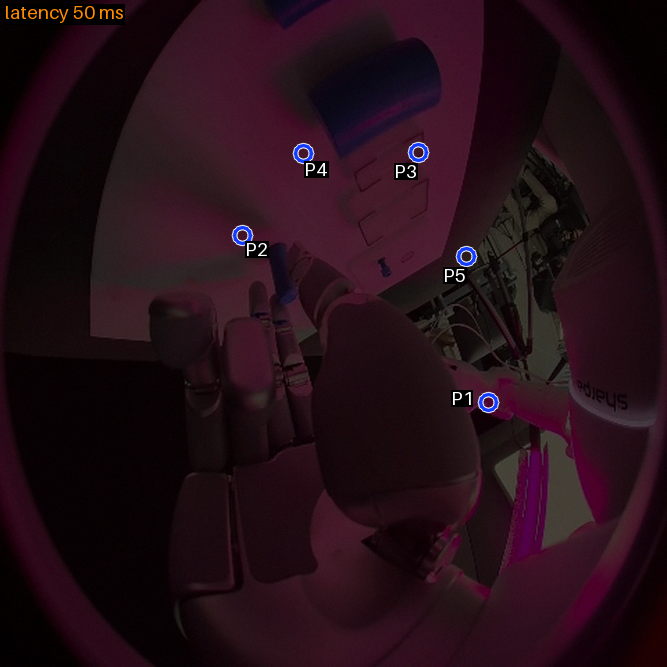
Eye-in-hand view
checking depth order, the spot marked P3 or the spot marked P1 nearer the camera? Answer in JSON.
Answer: {"value": "spot marked P3"}
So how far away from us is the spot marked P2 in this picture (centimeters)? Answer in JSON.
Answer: {"value_cm": 12.9}
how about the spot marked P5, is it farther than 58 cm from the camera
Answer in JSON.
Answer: {"value": false}
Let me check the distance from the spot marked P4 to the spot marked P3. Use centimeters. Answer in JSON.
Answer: {"value_cm": 8.1}
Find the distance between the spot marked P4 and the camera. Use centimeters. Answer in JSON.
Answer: {"value_cm": 9.5}
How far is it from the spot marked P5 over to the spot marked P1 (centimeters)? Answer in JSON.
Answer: {"value_cm": 30.8}
